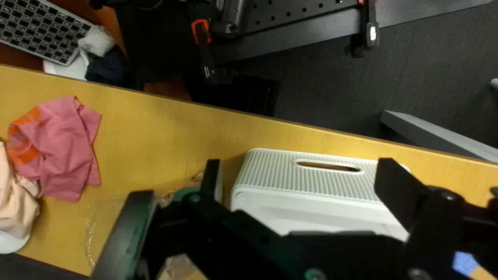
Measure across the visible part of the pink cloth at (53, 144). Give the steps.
Actual size ≈ 20.4 cm
Edges: (53, 196), (54, 100)
Apparent size = √((54 − 53)² + (196 − 100)²) = 96 px
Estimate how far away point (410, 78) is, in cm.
113.9
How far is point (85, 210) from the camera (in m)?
0.635
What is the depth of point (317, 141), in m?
0.508
